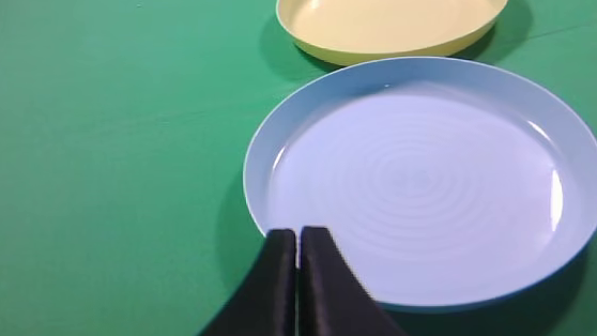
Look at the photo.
Test item: indicate whether the blue plate seen at (429, 179) is located left or right of the gripper.
Right
how far do I still have to push forward to be even with the yellow plate seen at (393, 1)
Use m. Roughly is fine.
Roughly 0.41 m
If you want to line up with the yellow plate seen at (393, 1), is it a left or a right move?
Right
how far do the fingers have to go forward to get to the blue plate seen at (429, 179)
Use m. Roughly is fine.
Roughly 0.19 m
